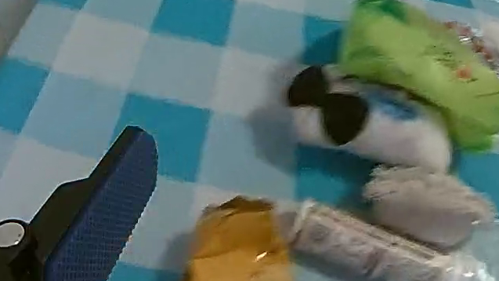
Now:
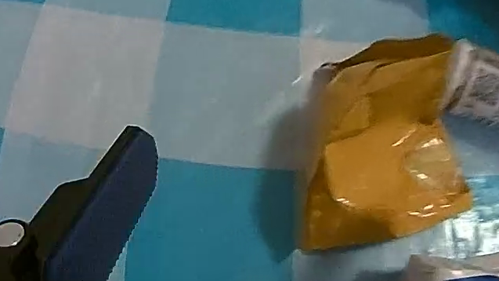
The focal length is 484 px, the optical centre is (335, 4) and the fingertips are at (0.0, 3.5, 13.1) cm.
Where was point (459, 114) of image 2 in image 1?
[299, 249]
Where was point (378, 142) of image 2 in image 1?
[233, 262]
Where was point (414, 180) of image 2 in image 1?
out of view
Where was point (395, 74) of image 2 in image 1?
[240, 221]
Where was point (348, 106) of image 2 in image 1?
[210, 237]
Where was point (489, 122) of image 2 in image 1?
[322, 257]
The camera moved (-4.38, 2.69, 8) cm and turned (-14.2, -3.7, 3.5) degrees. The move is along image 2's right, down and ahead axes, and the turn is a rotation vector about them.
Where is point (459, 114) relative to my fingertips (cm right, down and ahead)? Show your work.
Same point in image 1: (299, 249)
Lens distortion: large, but it has little effect on this depth
Corrected for the turn = (299, 249) rotated by (14.2, 3.7, -3.5) degrees = (342, 113)
Disparity in x = 342 - 459 = -117 px
Pixels from centre = 342 - 335 = 7 px
Depth = (focal length * move right - pixels from centre * move ahead) / disparity = (484 * (-4.38) - 7 * 8) / (-117) = (-2119.92 - 56) / (-117) = -2175.92 / (-117) = 18.6 cm
Right of the camera ≈ 5.0 cm
Down from the camera ≈ 4.4 cm
Offset = (right, down, depth) - fingertips = (5.0, 4.4, 18.6) - (0.0, 3.5, 13.1) = (5.0, 0.9, 5.5) cm
Between the fingers? no
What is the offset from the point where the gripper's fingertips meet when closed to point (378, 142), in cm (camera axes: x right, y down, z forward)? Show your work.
Same point in image 1: (233, 262)
Lens distortion: too large to triangulate
Depth by eye ≈ 15.4 cm
Right of the camera = (x - centre x) * depth / focal length = (378 - 335) * 15.4 / 484 = 1.4 cm
Down from the camera = (y - centre y) * depth / focal length = (142 - 4) * 15.4 / 484 = 4.4 cm
Offset = (right, down, depth) - fingertips = (1.4, 4.4, 15.4) - (0.0, 3.5, 13.1) = (1.4, 0.9, 2.3) cm
Between the fingers? no
